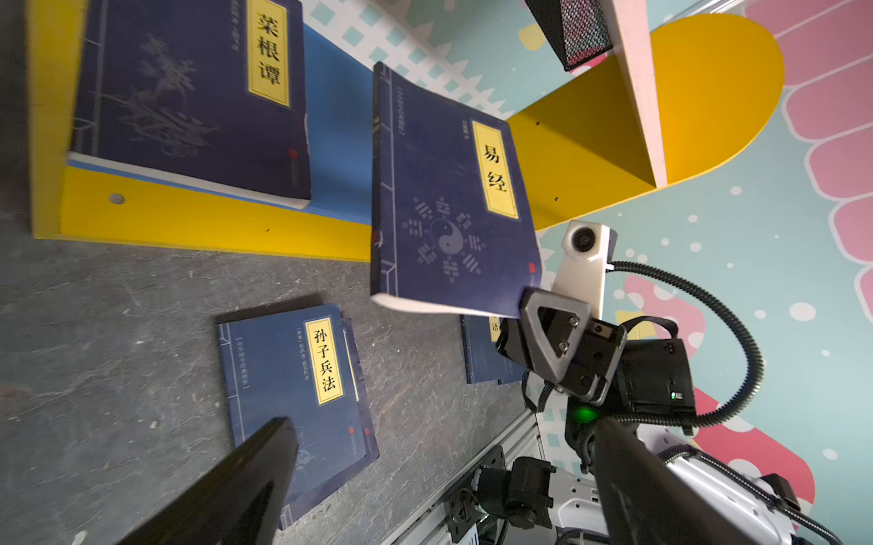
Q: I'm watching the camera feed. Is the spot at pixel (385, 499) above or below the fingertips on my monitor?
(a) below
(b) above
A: (a)
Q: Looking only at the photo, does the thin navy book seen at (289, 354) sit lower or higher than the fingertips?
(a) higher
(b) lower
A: (a)
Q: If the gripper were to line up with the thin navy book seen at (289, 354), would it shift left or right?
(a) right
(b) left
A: (b)
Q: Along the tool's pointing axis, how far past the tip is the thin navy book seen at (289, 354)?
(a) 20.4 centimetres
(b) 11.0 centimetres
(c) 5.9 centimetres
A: (a)
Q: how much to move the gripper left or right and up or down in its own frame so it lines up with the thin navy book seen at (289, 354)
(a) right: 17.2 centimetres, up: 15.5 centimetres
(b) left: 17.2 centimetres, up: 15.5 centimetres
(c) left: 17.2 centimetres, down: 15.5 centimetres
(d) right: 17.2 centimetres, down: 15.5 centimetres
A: (c)
